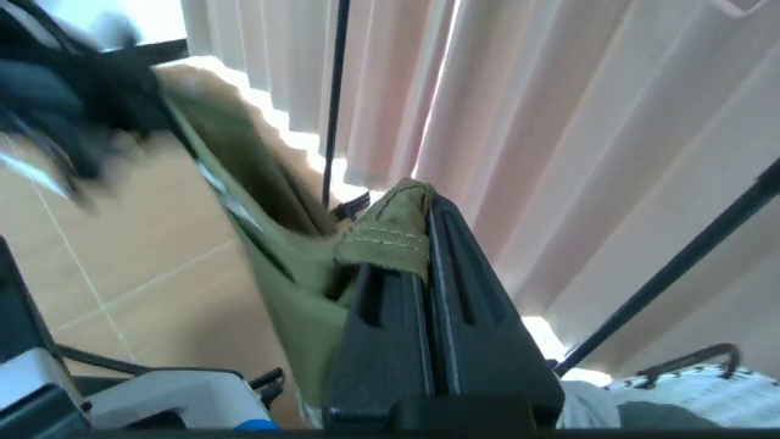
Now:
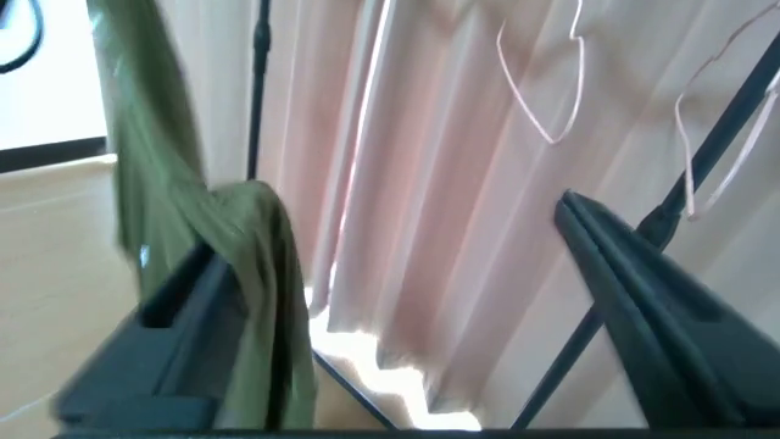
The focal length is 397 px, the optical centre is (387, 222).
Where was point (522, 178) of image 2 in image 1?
[638, 79]
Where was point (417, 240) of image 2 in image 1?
[506, 148]
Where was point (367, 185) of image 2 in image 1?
[455, 88]
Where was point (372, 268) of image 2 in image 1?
[453, 177]
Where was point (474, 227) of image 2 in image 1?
[572, 135]
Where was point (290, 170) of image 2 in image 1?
[373, 72]
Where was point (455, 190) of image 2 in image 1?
[555, 93]
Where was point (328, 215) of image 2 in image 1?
[410, 120]
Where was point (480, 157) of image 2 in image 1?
[591, 55]
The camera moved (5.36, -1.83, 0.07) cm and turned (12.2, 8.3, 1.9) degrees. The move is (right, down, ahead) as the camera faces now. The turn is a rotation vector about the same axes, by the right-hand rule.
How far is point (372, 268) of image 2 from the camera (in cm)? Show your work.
Same point in image 1: (453, 177)
Lens distortion: small
Corrected for the turn = (453, 177) rotated by (-12.2, -8.3, -1.9) degrees = (395, 261)
Shift in x = 395 - 372 = 23 px
Pixels from centre = 395 - 387 = 8 px
Depth = (focal length · move right - pixels from centre · move ahead) / shift = (397 · 5.36 - 8 · 0.07) / 23 = (2127.92 - 0.56) / 23 = 2127.36 / 23 = 92.5 cm
